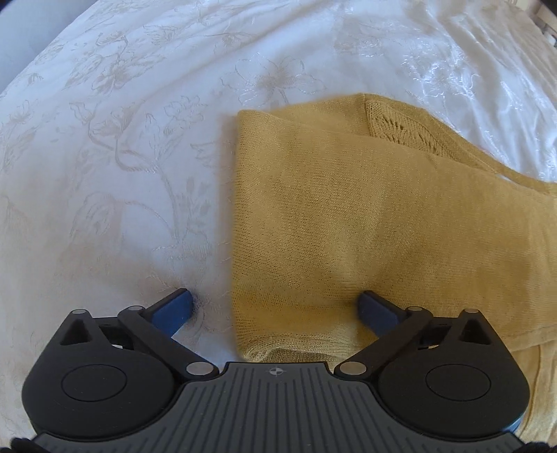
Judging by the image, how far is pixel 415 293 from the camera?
0.123 m

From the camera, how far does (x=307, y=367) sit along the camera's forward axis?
2.44 inches

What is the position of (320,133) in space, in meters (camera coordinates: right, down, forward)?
(0.027, -0.061, 0.151)

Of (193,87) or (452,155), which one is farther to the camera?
(193,87)

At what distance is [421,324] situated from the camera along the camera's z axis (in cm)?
7.9

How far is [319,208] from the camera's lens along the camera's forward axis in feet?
0.450

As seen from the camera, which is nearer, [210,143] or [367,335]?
[367,335]

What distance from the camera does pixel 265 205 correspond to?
13.8 cm

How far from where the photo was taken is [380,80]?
17.6 centimetres

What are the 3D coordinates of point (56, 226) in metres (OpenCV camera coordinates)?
(-0.159, -0.005, 0.138)

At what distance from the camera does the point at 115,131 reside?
0.167 m

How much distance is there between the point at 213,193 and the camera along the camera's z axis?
0.146 meters

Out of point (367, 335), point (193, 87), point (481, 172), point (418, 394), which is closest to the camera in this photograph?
point (418, 394)

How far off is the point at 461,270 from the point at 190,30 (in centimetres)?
34.0

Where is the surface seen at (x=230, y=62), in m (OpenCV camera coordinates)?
(-0.039, -0.147, 0.186)

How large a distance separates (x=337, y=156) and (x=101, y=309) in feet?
0.541

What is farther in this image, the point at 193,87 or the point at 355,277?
the point at 193,87

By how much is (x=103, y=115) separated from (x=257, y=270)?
19.7cm

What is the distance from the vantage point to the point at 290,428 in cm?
4.2

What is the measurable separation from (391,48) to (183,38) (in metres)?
0.222

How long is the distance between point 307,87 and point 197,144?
0.093 meters

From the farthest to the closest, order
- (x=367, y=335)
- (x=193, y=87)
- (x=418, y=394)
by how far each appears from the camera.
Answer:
(x=193, y=87)
(x=367, y=335)
(x=418, y=394)

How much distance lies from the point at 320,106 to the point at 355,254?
0.106 metres
